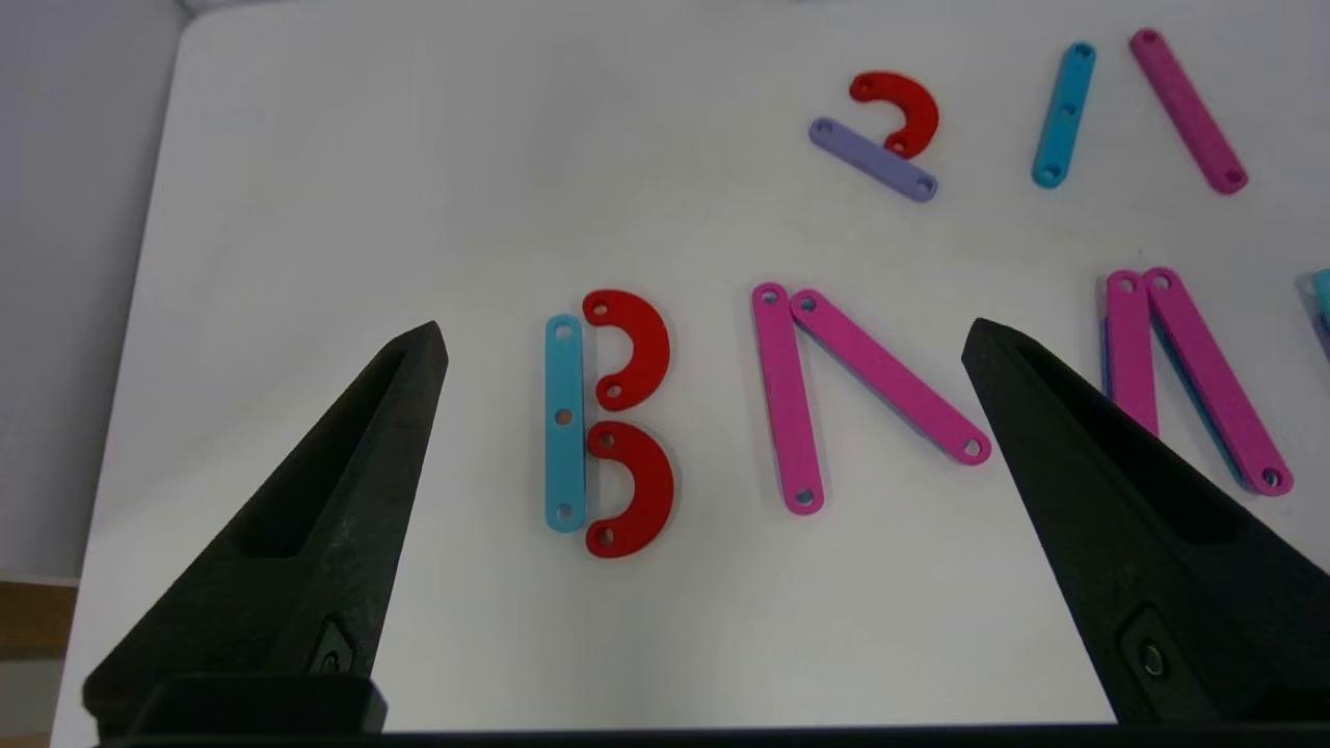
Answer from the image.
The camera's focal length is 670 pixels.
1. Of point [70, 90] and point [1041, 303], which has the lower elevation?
point [1041, 303]
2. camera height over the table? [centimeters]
35.3 centimeters
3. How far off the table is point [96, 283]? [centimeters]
1.6 centimeters
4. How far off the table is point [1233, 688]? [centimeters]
27.8 centimeters
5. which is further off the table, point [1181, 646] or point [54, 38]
point [1181, 646]
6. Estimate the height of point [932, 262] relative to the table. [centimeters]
0.0 centimeters
